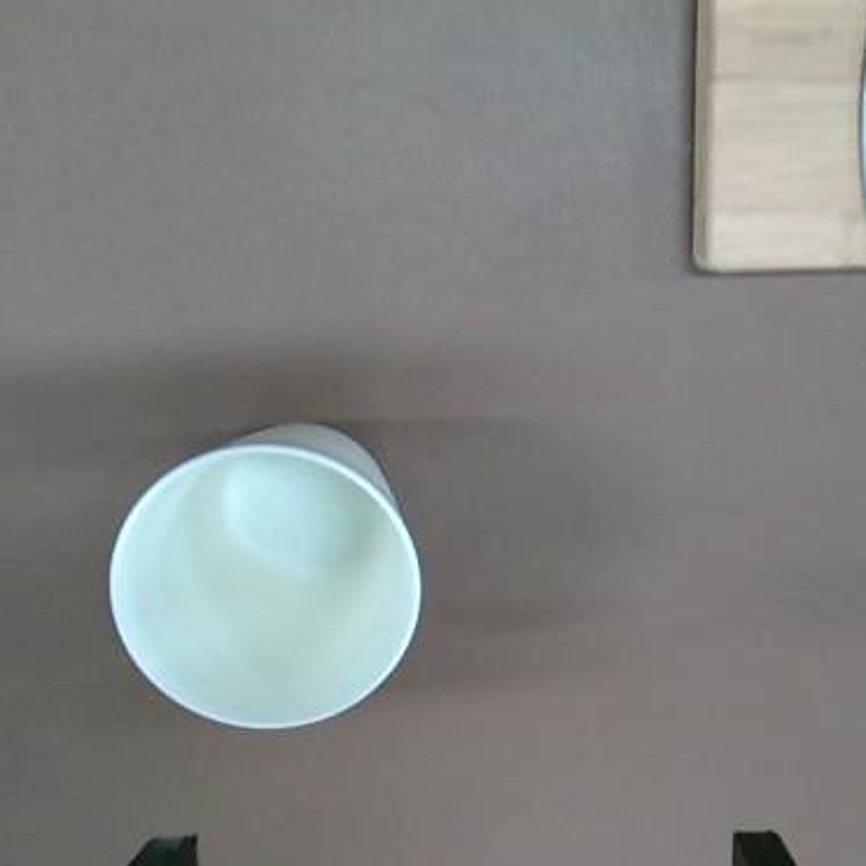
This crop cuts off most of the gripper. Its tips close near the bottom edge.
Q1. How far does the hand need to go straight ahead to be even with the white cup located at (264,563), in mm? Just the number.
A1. 136

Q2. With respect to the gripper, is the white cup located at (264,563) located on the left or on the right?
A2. left

